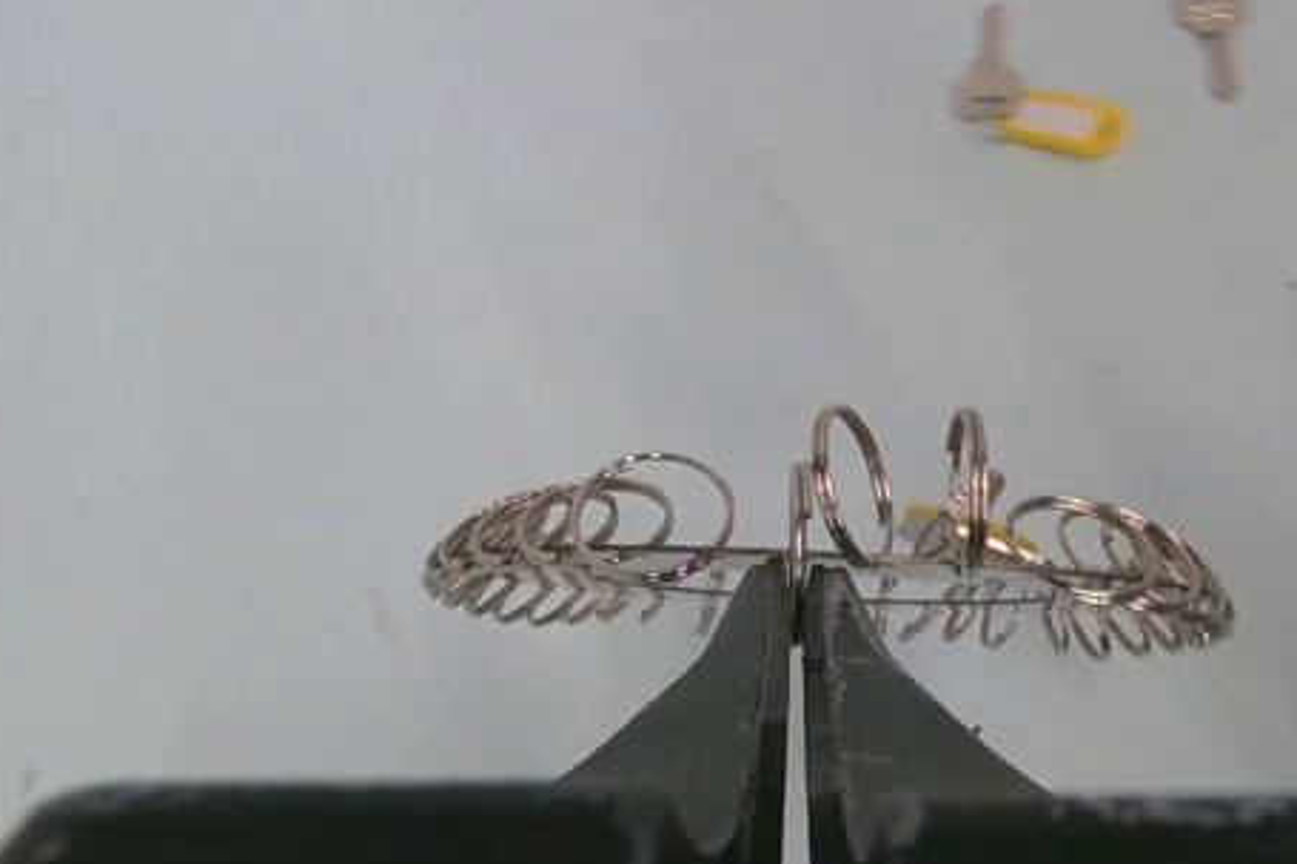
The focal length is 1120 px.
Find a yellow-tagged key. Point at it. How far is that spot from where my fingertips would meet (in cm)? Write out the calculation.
Where the fingertips would meet: pixel (797, 591), depth ≈ 14.9 cm
Yellow-tagged key: pixel (1050, 121), depth ≈ 40.9 cm
Forward = object depth − fingertip depth = 40.9 − 14.9 = 26.0 cm
Right of the fingertips ≈ 9.0 cm
Down from the fingertips ≈ -14.2 cm
Distance = √(forward² + right² + down²) = √(26.0² + 9.0² + (-14.2)²) = 31.0 cm
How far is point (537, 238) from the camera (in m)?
0.434
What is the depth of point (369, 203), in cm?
45.3
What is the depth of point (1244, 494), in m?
0.360
